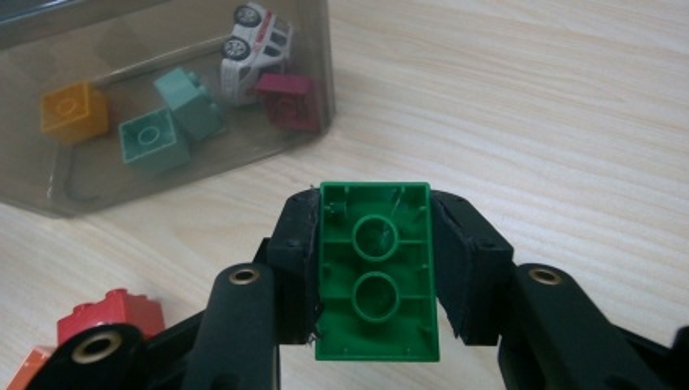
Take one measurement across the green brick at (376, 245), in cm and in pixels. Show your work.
Actual span ≈ 4.4 cm
Edges: (376, 182), (376, 359)
Span in the image = 359 - 182 = 177 px
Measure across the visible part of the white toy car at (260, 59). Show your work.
Actual span ≈ 2.9 cm
Edges: (222, 46), (284, 68)
Span in the image = √((284 - 222)² + (68 - 46)²) = 66 px
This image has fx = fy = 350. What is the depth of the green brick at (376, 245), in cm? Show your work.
Depth = focal length · actual span / span in the image = 350 · 4.4 / 177 = 8.7 cm
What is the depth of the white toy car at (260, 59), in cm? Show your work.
Depth = focal length · actual span / span in the image = 350 · 2.9 / 66 = 15.4 cm
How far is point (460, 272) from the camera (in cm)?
7.6
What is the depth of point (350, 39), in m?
0.27
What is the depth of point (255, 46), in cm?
14.8
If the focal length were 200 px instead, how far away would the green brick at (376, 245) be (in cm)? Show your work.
Depth = focal length · actual span / span in the image = 200 · 4.4 / 177 = 5.0 cm
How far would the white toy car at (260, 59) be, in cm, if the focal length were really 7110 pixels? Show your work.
Depth = focal length · actual span / span in the image = 7110 · 2.9 / 66 = 312.4 cm
